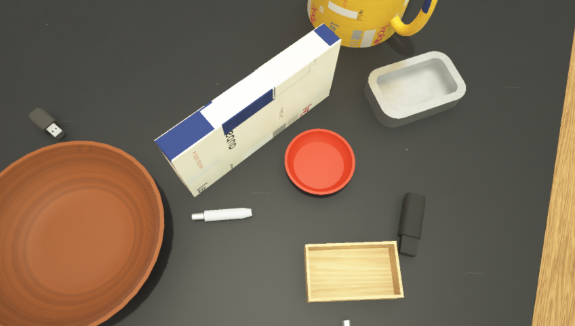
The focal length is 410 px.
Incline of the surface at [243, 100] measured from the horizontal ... 0°
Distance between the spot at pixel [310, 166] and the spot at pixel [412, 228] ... 99 mm
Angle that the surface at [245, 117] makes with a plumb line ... 0°
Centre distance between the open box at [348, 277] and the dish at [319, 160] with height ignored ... 95 mm
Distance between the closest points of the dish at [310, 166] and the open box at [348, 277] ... 42 mm
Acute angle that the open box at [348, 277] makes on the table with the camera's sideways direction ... 2°
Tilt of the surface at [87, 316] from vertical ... 39°
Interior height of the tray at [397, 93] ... 10 mm
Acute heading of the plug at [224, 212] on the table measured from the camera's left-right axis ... 5°
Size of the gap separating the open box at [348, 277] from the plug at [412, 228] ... 5 mm
